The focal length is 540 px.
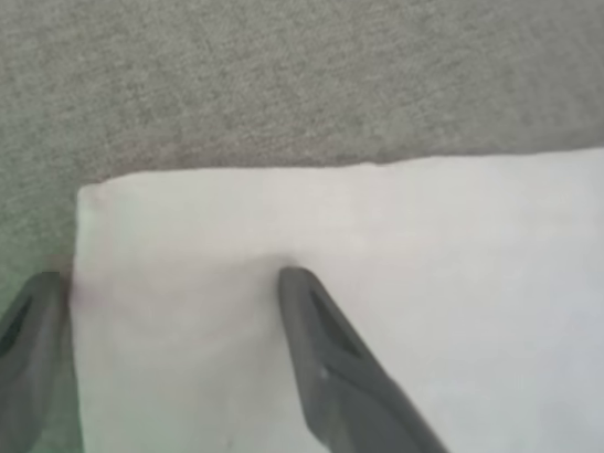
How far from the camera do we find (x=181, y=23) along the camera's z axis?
115 mm

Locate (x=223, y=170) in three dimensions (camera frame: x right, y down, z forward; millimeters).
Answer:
(-16, -11, 110)

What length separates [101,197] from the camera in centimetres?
10.0

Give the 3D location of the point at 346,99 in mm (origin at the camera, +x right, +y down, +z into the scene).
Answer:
(9, -27, 121)

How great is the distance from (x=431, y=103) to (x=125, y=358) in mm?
85

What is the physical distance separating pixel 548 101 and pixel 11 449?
132 millimetres

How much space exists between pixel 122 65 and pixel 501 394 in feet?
0.333

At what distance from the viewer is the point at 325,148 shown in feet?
0.379

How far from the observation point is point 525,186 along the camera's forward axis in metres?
0.127

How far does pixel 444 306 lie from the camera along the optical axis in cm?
11.8

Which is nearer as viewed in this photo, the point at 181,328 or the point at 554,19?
the point at 181,328

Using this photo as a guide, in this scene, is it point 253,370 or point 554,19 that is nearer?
point 253,370

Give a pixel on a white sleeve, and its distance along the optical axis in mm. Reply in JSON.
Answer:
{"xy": [526, 308], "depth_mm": 123}

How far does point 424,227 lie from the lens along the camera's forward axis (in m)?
0.117

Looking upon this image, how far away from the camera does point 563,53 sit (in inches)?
5.66

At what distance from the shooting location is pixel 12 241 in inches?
3.64
